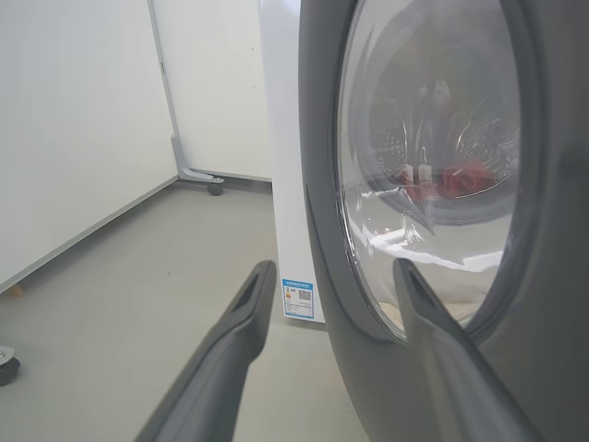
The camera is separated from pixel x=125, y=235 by 86.9 cm.
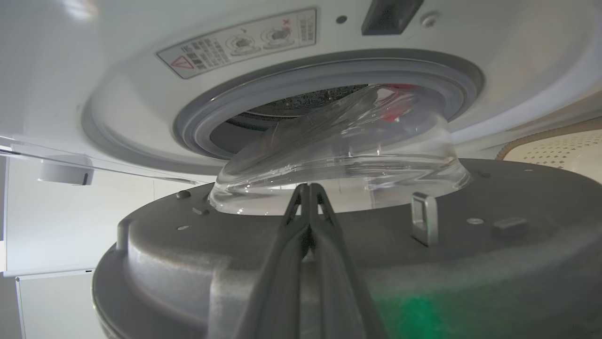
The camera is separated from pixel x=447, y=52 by 12.5 cm.
